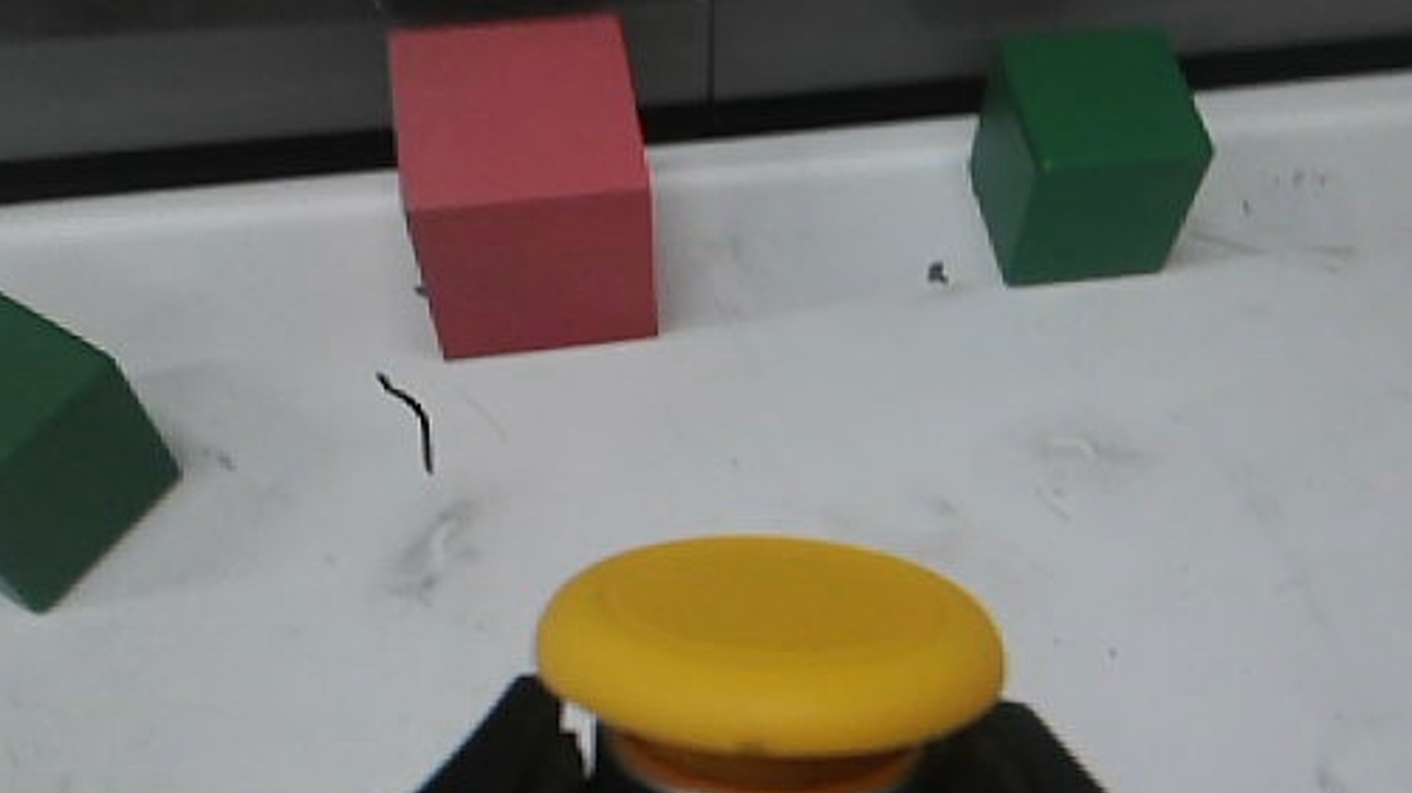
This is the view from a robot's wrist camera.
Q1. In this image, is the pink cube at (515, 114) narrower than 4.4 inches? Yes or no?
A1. Yes.

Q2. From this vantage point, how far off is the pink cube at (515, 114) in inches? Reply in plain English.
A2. Its depth is about 13.4 inches.

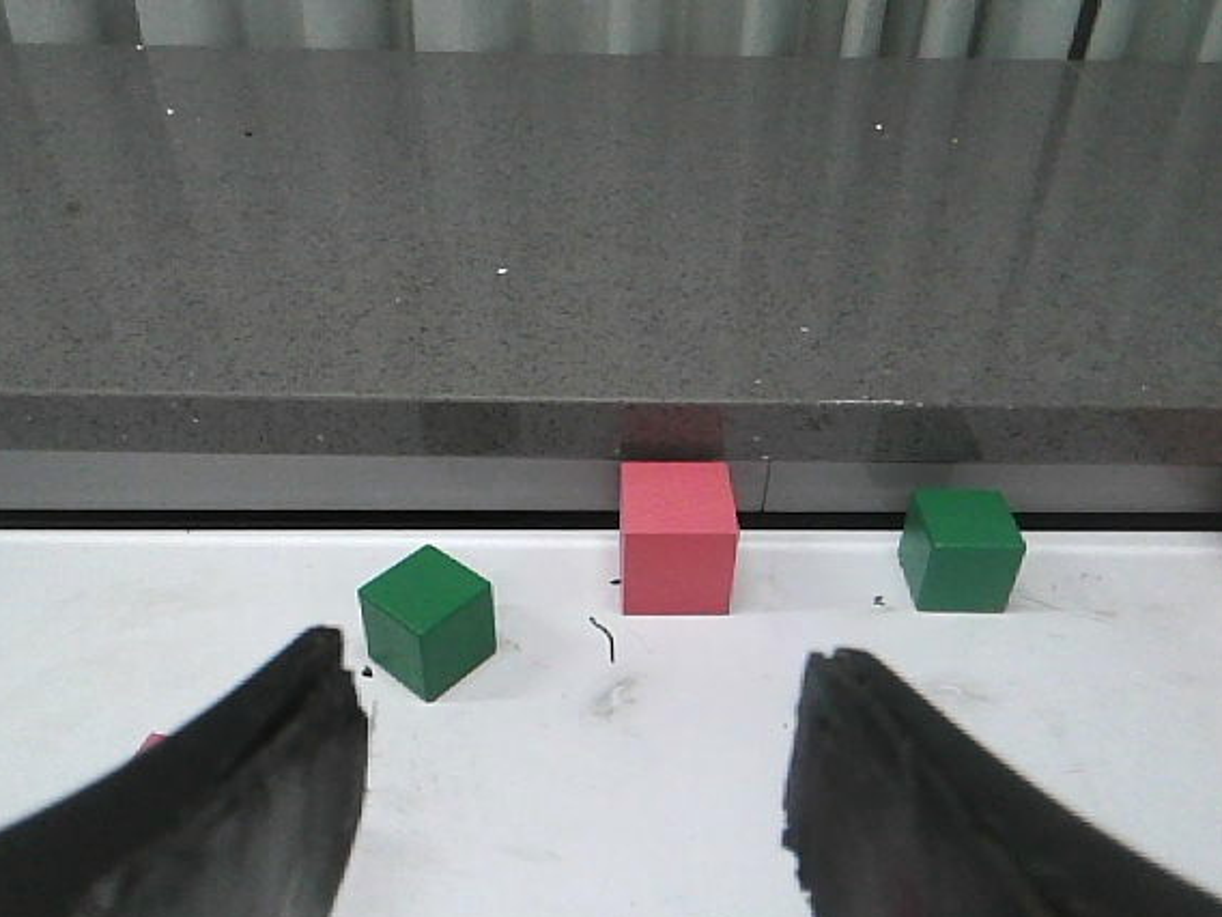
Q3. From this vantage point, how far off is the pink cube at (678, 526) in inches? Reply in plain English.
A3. Its depth is about 21.3 inches.

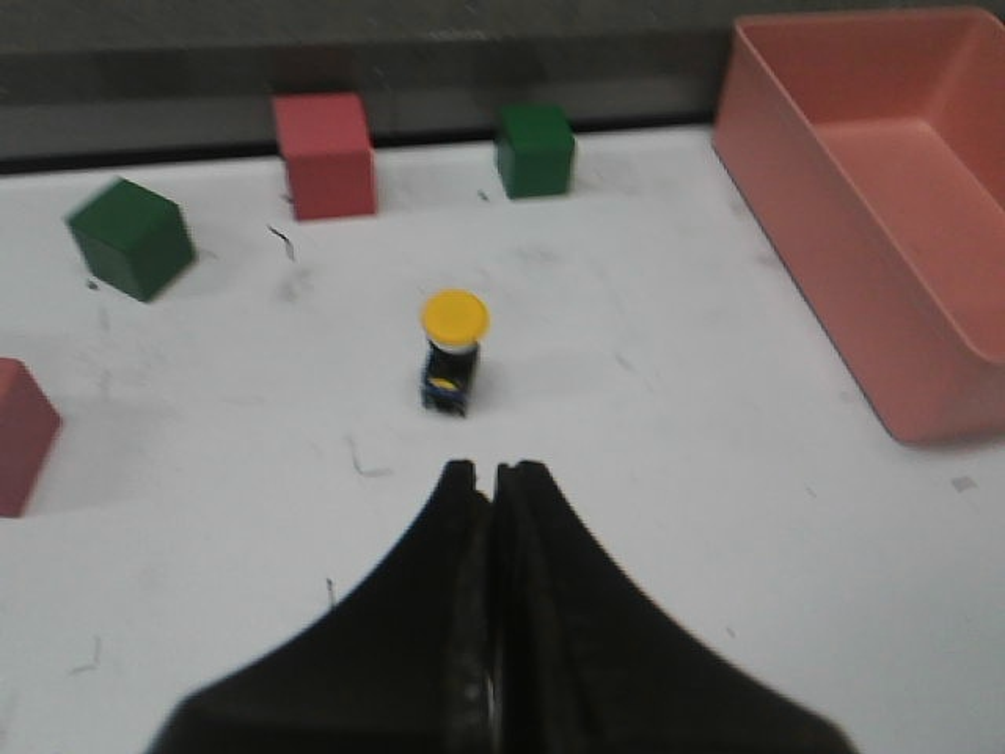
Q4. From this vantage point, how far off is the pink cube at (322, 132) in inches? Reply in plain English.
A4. Its depth is about 20.6 inches.

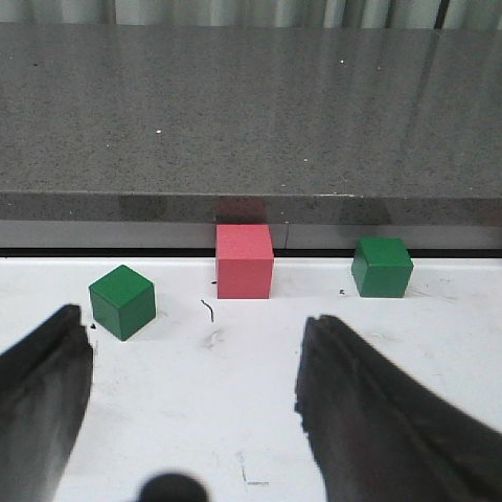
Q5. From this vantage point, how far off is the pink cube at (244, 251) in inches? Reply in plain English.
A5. Its depth is about 21.5 inches.

